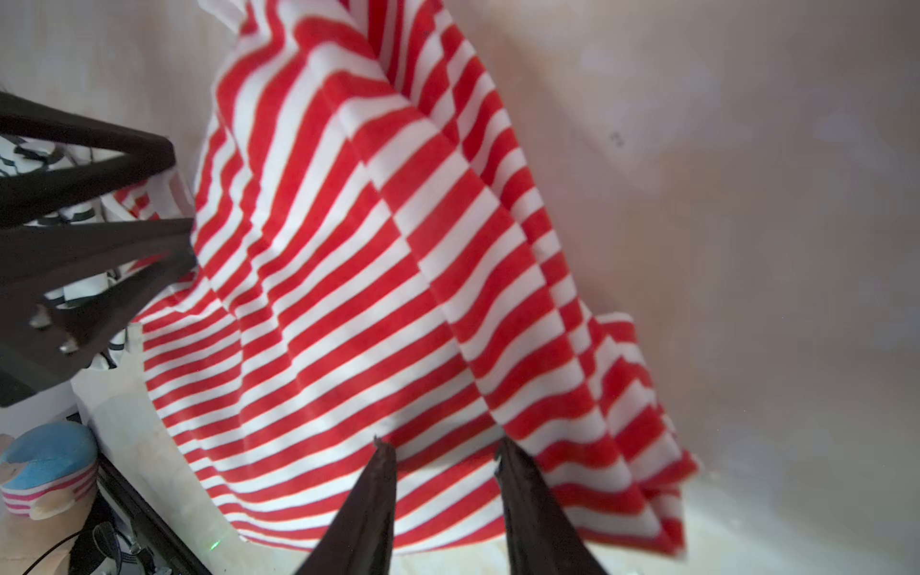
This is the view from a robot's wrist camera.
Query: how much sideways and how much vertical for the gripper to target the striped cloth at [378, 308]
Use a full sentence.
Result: To face the striped cloth at [378, 308] head-on, the hand should translate 2.1cm to the left and 3.2cm up.
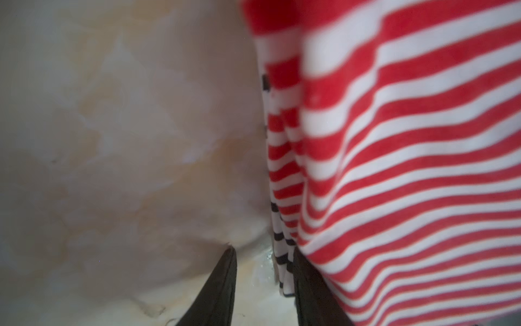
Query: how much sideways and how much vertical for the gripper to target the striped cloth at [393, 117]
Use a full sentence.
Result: To face the striped cloth at [393, 117] head-on, the hand should translate 4.5cm to the right and 7.2cm up.
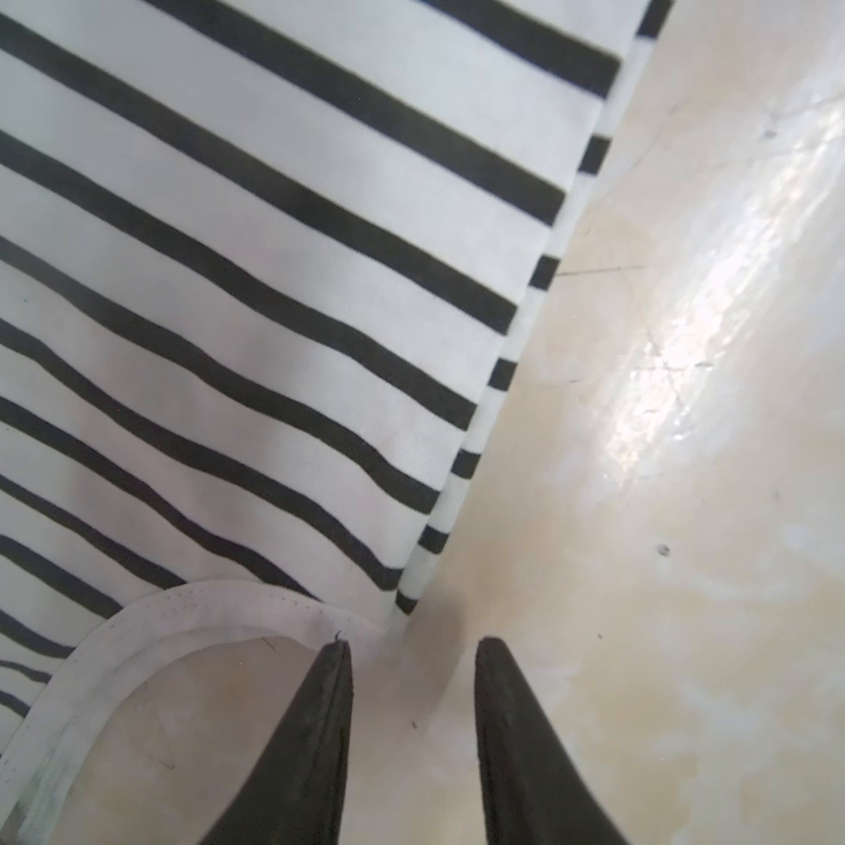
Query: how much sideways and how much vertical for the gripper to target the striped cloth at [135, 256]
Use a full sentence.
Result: To face the striped cloth head-on, the hand should translate 5.4cm to the left and 7.0cm up.
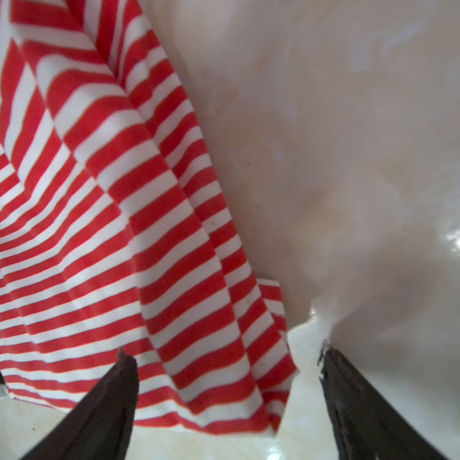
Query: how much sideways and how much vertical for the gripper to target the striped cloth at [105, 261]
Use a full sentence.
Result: To face the striped cloth at [105, 261] head-on, the hand should translate 5.6cm to the left and 1.8cm up.
